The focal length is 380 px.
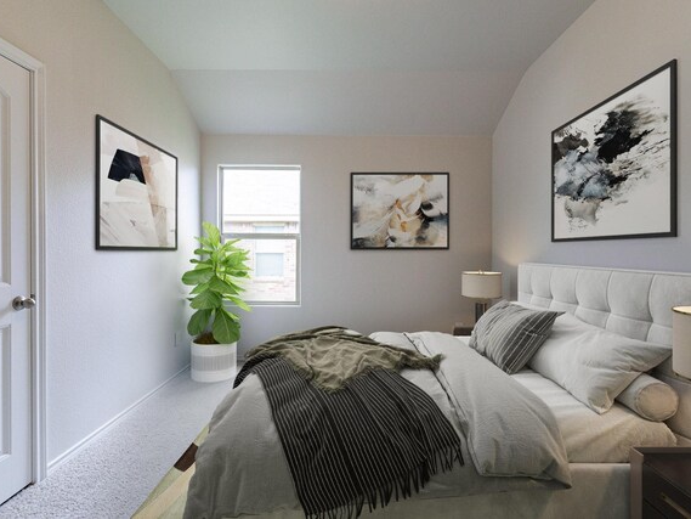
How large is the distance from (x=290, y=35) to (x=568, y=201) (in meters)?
2.37

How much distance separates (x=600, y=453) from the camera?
1.47m

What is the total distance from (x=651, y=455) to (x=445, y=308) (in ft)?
9.04

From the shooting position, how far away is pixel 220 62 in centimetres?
325

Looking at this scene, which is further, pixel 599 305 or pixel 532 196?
pixel 532 196

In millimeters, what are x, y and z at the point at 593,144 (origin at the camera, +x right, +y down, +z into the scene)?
(1550, -721, 2337)

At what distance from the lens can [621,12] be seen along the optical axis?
2.13m

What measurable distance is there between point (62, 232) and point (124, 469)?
136 cm

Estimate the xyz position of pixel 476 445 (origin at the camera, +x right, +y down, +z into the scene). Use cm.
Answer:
(47, 67, 135)

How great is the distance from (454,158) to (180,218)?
2851mm

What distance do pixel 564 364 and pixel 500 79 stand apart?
271cm

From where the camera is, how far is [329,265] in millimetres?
4078

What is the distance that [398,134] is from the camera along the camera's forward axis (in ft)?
13.2

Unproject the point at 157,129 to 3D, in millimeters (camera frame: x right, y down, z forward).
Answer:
(-1559, -1078, 3168)

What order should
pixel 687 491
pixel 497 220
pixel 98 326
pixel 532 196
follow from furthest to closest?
pixel 497 220 > pixel 532 196 > pixel 98 326 > pixel 687 491

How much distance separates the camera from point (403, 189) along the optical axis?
4.04 m

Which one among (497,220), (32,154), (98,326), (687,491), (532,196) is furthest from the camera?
(497,220)

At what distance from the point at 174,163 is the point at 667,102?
3516mm

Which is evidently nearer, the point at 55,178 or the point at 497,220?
the point at 55,178

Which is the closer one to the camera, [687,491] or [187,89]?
[687,491]

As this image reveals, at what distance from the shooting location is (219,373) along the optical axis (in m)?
3.49

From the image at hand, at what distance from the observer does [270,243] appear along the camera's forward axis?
4192mm

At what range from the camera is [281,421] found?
4.66ft
